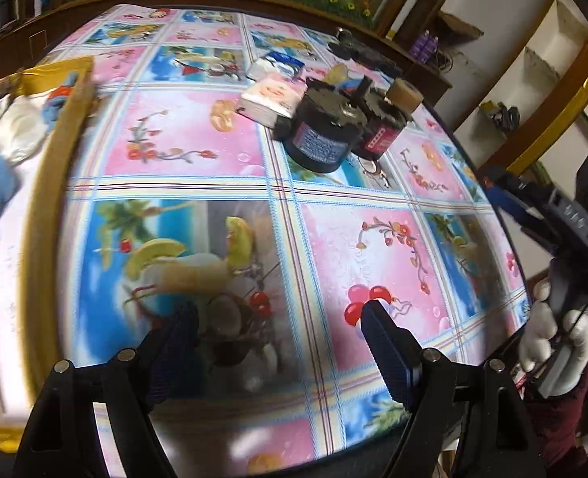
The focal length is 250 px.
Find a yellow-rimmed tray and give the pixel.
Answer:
[53,164]

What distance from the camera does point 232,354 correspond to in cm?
12.6

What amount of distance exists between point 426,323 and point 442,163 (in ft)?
0.97

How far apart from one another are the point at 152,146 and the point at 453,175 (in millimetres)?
428

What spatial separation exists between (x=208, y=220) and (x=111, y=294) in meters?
0.08

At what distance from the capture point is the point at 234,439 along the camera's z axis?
0.10m

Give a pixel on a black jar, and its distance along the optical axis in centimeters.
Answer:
(324, 132), 18.2 centimeters

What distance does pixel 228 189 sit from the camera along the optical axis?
0.17 m

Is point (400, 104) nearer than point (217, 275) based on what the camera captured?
No

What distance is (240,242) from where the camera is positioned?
0.16m

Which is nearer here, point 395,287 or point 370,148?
point 395,287

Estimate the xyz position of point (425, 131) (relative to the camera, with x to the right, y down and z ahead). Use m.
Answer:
(0.254, -0.203, 0.402)

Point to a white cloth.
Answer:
[14, 128]

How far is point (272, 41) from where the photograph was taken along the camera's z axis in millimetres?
369

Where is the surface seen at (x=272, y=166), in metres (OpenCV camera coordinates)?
(-0.018, -0.060, 0.202)

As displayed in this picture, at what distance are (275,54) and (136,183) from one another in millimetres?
257

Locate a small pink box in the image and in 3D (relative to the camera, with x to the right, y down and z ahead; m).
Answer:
(273,99), at (-0.018, -0.132, 0.212)

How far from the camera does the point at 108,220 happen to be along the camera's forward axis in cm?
13.0

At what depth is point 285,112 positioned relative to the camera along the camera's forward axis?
211mm

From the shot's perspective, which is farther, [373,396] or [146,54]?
[146,54]

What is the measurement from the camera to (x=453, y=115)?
1.32 meters
